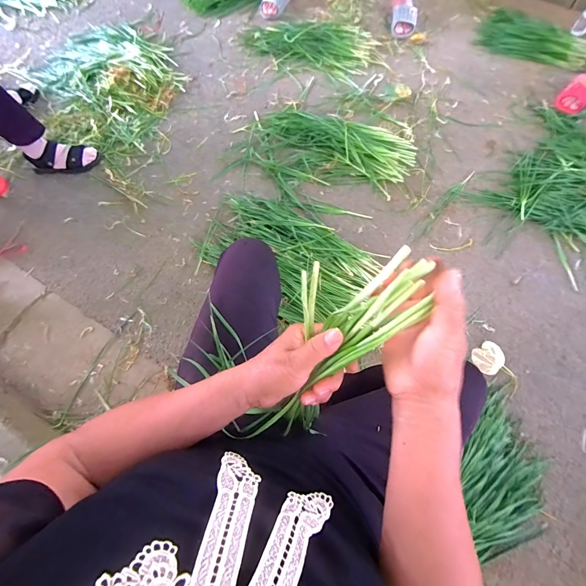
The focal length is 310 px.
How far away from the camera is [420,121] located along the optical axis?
113.9cm

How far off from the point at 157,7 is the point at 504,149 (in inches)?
63.91

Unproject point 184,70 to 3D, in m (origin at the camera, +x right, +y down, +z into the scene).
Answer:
(-0.444, -0.910, 1.217)

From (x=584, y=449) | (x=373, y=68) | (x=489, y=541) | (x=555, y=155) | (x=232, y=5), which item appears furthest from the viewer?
(x=232, y=5)

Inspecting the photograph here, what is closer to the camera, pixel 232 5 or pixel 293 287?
pixel 293 287

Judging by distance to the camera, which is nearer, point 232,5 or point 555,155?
point 555,155

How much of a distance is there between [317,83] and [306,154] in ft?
1.290

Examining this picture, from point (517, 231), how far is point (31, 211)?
5.194 feet

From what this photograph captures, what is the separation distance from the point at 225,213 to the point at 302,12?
1.130m

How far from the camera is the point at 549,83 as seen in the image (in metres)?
1.238

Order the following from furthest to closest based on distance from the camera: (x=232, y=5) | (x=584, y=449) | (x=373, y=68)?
(x=232, y=5)
(x=373, y=68)
(x=584, y=449)

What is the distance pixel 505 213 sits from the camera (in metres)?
1.025

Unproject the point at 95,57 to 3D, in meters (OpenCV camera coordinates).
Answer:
(-0.782, -0.932, 1.162)

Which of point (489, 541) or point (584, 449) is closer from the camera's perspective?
point (489, 541)

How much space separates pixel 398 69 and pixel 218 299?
4.355 feet

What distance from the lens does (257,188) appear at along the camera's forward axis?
1.039 metres

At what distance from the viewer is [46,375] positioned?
840 mm

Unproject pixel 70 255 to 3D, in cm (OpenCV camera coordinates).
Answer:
(-70.3, -12.0, 94.9)

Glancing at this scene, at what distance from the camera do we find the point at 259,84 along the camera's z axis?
121.4 cm

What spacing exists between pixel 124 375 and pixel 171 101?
102.6 cm

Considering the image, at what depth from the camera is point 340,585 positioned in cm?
22.3

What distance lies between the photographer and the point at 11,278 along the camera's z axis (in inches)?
36.56

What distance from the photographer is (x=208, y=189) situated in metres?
1.044
